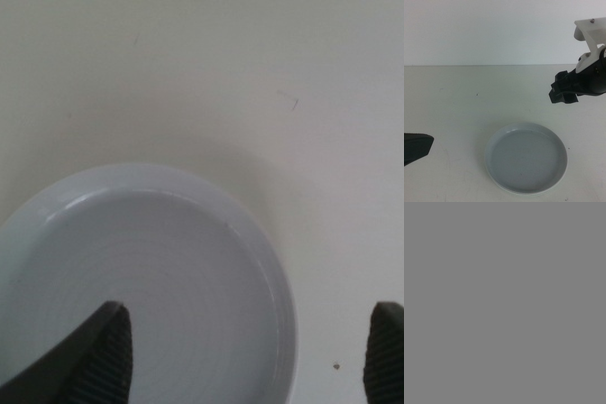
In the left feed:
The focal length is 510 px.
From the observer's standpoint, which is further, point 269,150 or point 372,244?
point 269,150

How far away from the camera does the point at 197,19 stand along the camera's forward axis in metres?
0.322

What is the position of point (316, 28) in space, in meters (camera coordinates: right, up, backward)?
(0.070, 0.105, -0.306)

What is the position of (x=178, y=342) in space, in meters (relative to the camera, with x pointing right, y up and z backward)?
(-0.013, -0.077, -0.280)

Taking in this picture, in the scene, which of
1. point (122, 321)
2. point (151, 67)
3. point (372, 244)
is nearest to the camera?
point (122, 321)

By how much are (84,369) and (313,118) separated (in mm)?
237

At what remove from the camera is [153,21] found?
12.89 inches

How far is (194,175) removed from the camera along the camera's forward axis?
289mm

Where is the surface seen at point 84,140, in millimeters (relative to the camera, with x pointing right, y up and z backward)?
(-72, 38, -316)

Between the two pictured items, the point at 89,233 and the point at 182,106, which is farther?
the point at 182,106

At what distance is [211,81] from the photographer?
0.312 metres

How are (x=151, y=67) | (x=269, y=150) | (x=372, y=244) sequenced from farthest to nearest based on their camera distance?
(x=151, y=67), (x=269, y=150), (x=372, y=244)

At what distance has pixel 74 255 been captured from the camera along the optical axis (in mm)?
286

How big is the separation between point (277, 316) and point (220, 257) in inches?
1.74

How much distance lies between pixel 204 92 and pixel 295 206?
0.296ft

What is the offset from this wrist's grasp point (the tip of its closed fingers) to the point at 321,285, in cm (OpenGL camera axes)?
(5.3, -1.4, -15.5)

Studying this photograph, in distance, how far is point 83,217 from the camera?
289 mm

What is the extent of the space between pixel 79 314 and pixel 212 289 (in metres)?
0.074

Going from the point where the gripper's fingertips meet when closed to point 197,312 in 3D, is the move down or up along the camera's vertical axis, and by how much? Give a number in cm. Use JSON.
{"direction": "down", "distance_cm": 3.0}

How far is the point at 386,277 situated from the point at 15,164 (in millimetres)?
225

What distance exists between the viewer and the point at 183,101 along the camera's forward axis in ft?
1.028

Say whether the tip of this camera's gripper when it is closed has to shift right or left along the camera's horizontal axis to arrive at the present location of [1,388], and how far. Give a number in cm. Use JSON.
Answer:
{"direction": "left", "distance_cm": 4.2}

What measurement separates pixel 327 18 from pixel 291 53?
3.1cm

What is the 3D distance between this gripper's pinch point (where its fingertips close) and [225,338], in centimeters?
16.4

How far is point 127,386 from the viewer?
0.117 meters

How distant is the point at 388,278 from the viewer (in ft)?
0.876

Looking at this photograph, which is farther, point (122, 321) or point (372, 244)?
point (372, 244)
